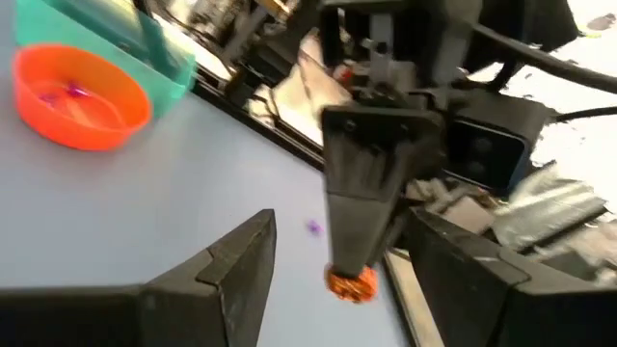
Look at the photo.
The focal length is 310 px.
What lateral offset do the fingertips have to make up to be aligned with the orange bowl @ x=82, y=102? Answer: That's 10.3 inches left.
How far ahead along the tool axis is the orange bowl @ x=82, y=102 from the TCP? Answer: That'd be 10.1 inches.
